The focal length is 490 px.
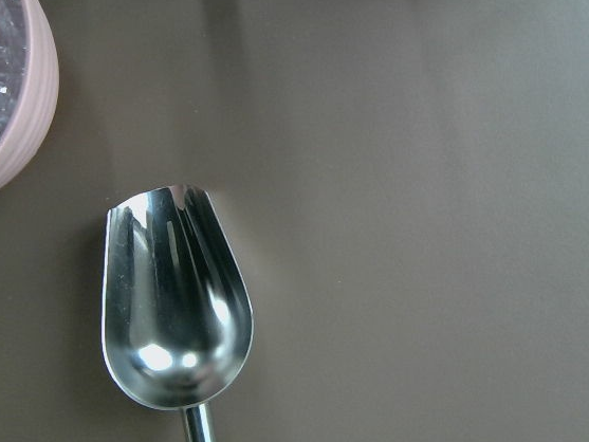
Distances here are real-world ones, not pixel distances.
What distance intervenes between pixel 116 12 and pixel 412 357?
1.084ft

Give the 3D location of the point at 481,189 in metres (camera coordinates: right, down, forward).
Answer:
(0.135, -0.023, 0.349)

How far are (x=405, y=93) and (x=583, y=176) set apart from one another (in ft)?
0.466

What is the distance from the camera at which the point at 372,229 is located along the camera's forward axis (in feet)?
1.152

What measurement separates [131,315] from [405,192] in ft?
0.681

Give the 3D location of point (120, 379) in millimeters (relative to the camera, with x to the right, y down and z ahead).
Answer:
(-110, 99, 313)

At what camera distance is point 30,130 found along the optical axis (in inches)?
11.23

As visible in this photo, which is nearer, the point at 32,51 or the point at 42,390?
the point at 32,51

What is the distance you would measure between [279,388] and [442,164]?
7.84 inches

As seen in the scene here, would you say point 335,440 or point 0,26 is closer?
point 0,26

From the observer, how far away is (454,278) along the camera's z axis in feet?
1.143

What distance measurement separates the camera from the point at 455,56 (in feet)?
1.152

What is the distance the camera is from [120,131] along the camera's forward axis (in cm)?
35.8

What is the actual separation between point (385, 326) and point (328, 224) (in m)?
0.083

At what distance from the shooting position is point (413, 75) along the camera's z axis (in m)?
0.352

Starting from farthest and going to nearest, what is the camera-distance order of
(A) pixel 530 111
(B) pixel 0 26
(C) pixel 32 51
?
1. (A) pixel 530 111
2. (B) pixel 0 26
3. (C) pixel 32 51

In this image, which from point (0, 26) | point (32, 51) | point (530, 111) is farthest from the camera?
point (530, 111)

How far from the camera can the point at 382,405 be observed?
13.73 inches

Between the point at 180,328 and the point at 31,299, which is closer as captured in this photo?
the point at 180,328

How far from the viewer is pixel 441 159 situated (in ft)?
1.149

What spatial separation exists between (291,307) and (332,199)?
3.27 inches

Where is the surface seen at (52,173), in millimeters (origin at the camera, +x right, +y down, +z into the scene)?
(-175, -34, 359)

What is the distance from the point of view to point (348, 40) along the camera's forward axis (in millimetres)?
354
